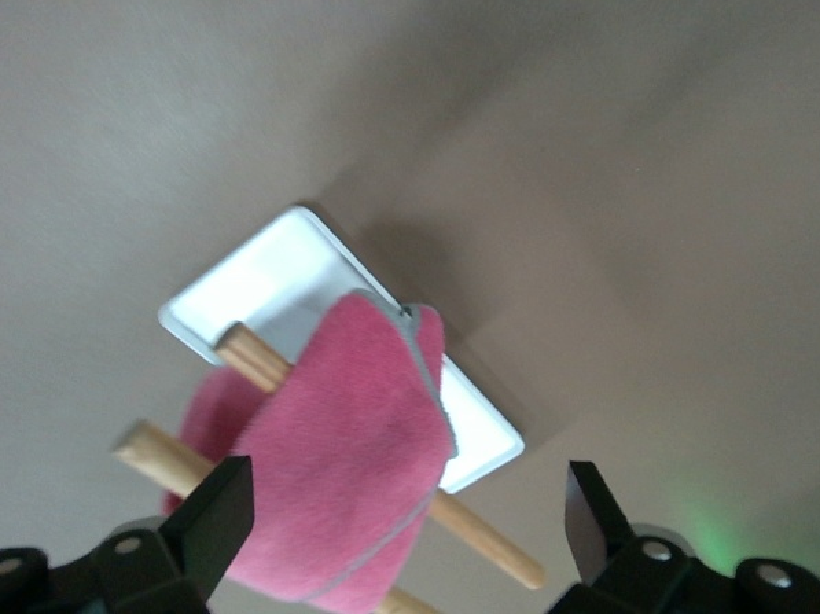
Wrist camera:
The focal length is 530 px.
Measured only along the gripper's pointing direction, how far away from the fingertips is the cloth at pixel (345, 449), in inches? About 1.9 in
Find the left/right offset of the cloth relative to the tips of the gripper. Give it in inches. Left by 1.1 in
